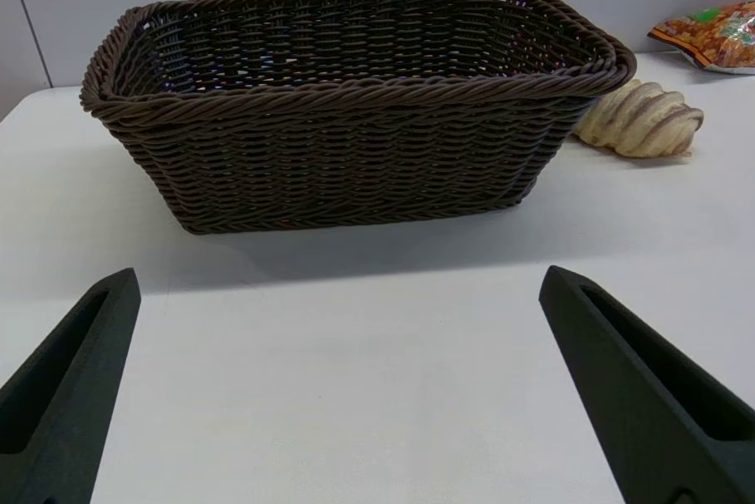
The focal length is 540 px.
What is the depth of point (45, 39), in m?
0.56
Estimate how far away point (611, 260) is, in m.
0.31
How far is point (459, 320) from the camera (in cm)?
28.3
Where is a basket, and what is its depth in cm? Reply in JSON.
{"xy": [304, 113], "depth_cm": 27.0}
